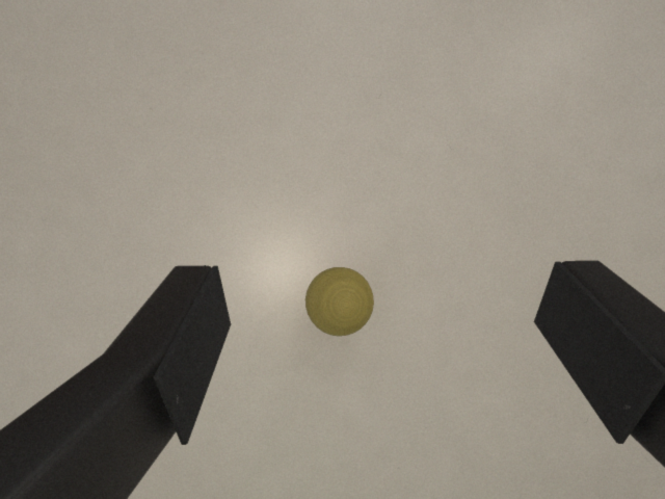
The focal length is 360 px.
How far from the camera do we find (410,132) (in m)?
0.241

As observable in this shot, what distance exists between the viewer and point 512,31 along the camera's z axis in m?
0.258

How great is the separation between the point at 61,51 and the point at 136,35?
0.138ft

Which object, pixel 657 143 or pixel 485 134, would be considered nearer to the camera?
pixel 485 134

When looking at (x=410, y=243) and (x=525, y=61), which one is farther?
(x=525, y=61)

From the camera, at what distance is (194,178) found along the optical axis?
0.216m

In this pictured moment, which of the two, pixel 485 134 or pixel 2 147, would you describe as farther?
pixel 485 134

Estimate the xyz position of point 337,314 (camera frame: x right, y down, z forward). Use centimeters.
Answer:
(0.2, 3.4, 18.9)

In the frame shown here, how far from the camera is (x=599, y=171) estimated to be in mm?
266

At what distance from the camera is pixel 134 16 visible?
0.214 metres

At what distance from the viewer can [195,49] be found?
21.9 cm

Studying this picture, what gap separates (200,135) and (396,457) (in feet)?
0.780

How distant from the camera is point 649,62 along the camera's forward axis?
0.912ft

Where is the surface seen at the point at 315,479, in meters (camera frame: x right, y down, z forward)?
(-0.011, 0.143, 0.222)

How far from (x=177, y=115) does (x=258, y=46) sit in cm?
6.8

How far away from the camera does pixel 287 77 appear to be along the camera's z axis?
0.749 ft
